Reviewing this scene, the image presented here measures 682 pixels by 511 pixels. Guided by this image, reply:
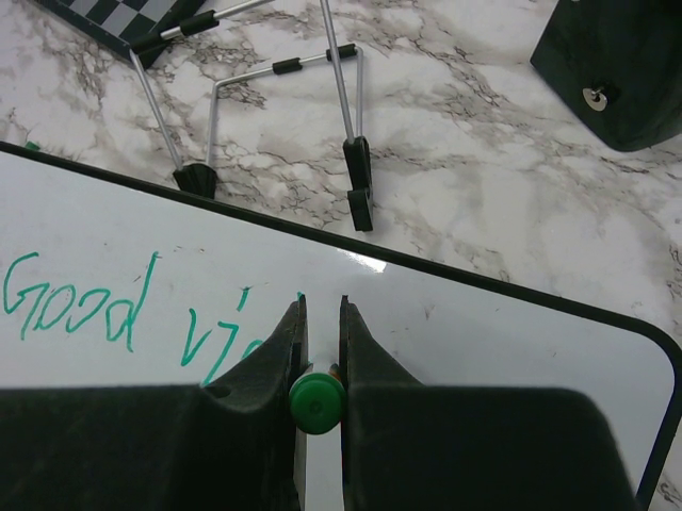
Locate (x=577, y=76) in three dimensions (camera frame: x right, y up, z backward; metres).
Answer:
(0.159, 0.124, -0.282)

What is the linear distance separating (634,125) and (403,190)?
15.5cm

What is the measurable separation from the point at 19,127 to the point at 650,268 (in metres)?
0.63

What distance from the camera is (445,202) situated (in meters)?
0.31

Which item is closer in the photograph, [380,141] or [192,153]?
[380,141]

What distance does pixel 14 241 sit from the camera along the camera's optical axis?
0.793ft

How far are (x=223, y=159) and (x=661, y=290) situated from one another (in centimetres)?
35.0

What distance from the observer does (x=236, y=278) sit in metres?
0.22

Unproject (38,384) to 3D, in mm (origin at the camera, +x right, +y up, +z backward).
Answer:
(-176, -73, -239)

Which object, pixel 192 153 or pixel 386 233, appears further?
pixel 192 153

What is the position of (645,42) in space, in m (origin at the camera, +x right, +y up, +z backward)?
(0.164, 0.118, -0.225)

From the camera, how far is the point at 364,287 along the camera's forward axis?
0.668ft

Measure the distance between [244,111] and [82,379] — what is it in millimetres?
267

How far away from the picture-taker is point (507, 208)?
11.74 inches

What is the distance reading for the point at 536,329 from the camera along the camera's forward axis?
190mm

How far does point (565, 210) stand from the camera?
0.29 metres

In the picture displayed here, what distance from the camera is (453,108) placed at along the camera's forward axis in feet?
1.10

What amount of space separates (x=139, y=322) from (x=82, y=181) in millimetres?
86

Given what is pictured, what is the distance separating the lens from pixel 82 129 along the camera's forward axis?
17.67 inches

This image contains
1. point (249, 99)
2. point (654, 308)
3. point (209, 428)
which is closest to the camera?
point (209, 428)

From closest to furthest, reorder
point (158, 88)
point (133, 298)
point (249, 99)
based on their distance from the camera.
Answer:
point (133, 298)
point (249, 99)
point (158, 88)

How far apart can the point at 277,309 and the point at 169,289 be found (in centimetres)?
6.1

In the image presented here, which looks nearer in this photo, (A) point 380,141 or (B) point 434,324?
(B) point 434,324
